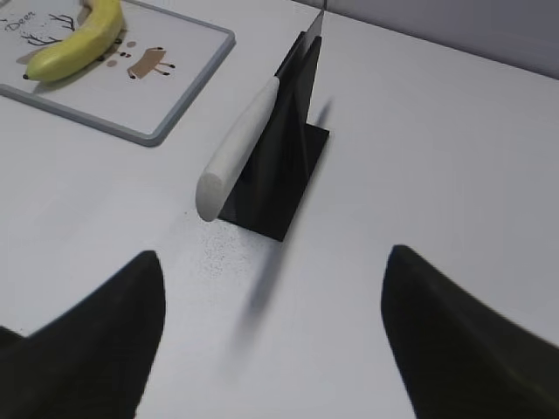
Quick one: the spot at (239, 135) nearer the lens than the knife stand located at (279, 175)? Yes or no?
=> Yes
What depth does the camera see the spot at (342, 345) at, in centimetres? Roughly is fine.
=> 35 centimetres
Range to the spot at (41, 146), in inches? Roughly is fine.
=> 18 inches
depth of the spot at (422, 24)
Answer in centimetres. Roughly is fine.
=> 61 centimetres
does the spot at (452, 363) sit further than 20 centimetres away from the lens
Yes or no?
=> No
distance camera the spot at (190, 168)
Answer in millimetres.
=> 447 millimetres
